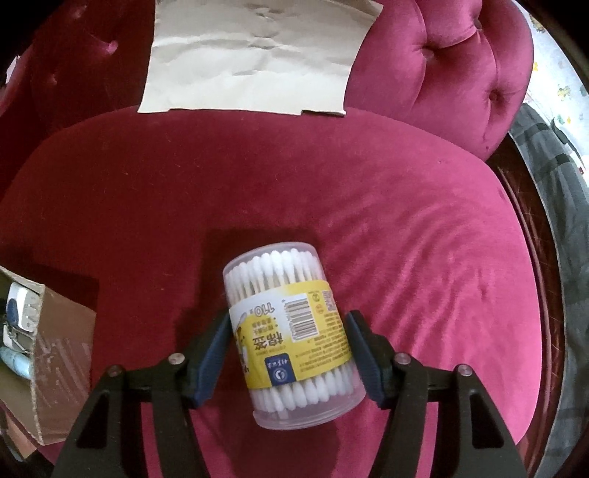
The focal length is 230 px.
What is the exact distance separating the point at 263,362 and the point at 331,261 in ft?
0.37

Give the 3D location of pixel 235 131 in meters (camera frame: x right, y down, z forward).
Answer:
(-0.065, -0.147, 0.234)

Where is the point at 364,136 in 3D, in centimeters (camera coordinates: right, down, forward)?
(9.8, -15.8, 25.9)

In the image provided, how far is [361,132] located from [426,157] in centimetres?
10.8

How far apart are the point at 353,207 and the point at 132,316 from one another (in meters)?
0.22

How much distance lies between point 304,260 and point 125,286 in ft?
0.51

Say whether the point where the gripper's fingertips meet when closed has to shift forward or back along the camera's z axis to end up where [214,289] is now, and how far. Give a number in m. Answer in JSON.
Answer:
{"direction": "forward", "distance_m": 0.035}

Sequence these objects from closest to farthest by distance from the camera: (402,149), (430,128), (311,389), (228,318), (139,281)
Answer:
(311,389) → (228,318) → (139,281) → (402,149) → (430,128)

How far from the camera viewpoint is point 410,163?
252 mm

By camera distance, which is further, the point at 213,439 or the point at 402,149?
the point at 402,149

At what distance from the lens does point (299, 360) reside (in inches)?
3.37

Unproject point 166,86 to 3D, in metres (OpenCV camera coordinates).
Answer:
(-0.186, -0.254, 0.231)

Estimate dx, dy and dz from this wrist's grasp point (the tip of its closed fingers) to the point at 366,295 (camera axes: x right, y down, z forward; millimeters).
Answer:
(62, -3, 49)

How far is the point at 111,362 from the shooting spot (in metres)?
0.12

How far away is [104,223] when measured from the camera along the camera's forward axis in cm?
17.0

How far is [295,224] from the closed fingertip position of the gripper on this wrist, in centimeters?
9.0

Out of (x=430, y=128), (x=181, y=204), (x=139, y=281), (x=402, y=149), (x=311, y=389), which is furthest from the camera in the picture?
(x=430, y=128)

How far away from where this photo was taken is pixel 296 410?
0.08 meters

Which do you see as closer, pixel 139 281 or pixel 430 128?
pixel 139 281

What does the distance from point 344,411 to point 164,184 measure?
9.22 inches

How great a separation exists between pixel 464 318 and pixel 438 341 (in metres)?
0.05

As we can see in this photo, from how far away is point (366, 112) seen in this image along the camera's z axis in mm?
295

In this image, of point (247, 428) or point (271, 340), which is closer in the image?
point (271, 340)

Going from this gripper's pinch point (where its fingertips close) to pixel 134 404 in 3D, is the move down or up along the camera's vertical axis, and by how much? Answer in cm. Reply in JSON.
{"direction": "down", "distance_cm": 2.1}

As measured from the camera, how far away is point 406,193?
226 millimetres

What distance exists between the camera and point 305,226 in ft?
0.64

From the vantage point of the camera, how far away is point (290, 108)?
26.1 cm
